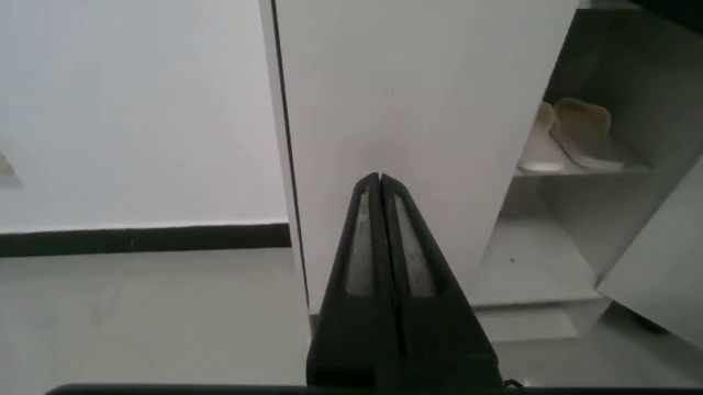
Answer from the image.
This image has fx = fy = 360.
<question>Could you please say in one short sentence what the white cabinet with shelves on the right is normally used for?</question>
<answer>It is normally used for storing things, such as shoes.</answer>
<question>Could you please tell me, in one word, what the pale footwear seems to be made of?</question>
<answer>Unclear</answer>
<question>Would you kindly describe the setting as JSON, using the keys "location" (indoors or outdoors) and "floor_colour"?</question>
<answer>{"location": "indoors", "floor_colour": "light grey"}</answer>
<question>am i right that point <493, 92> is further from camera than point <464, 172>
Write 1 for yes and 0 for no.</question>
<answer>0</answer>
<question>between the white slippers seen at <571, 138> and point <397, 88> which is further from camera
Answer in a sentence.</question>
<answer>Measured from the camera, the farther of the white slippers seen at <571, 138> and point <397, 88> is the white slippers seen at <571, 138>.</answer>
